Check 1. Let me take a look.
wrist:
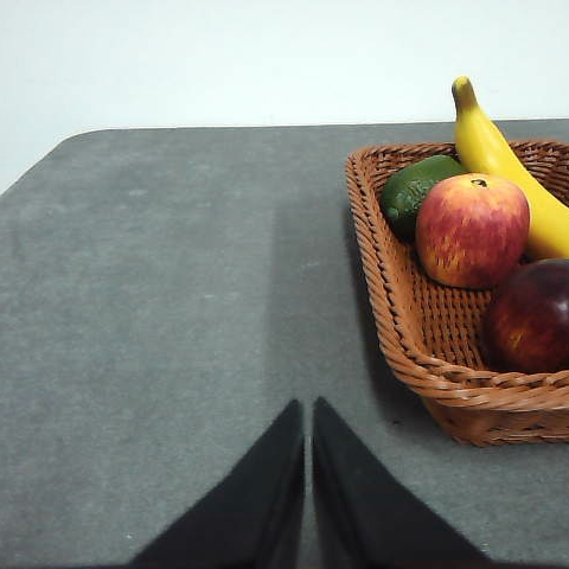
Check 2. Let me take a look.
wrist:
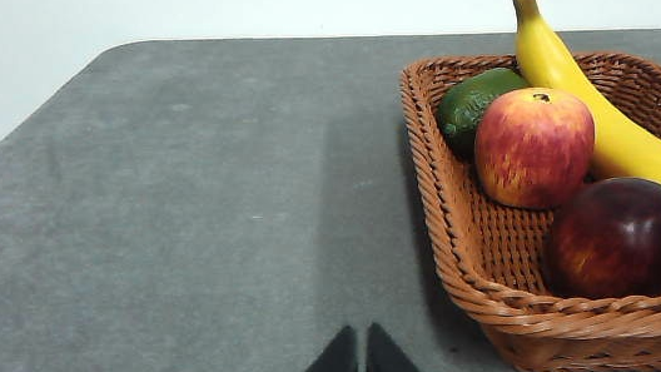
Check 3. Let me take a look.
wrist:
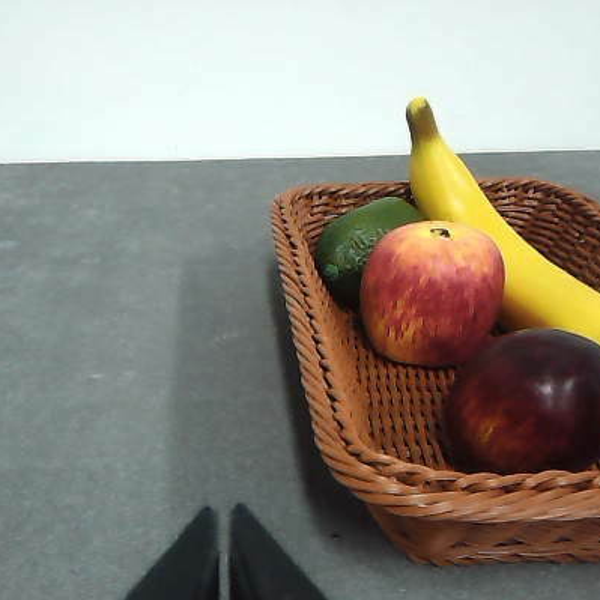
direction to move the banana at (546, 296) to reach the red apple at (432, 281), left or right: left
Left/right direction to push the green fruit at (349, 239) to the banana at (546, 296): right.
